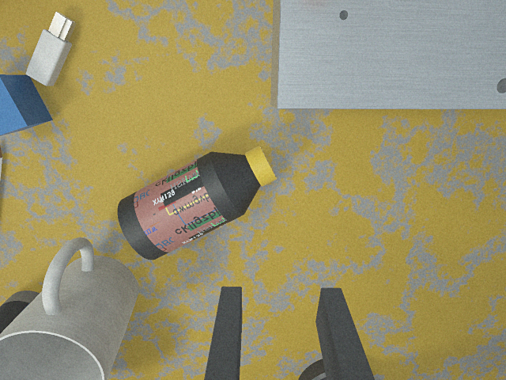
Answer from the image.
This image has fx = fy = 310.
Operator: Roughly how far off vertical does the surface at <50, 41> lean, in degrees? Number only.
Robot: 90
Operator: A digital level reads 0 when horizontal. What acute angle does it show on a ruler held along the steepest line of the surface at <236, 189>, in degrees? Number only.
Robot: 33
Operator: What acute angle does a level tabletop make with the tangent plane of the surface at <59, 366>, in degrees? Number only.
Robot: 88
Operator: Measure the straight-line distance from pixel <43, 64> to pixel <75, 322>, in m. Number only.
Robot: 0.187
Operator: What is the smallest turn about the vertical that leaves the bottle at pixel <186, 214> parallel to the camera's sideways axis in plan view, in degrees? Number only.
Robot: 27
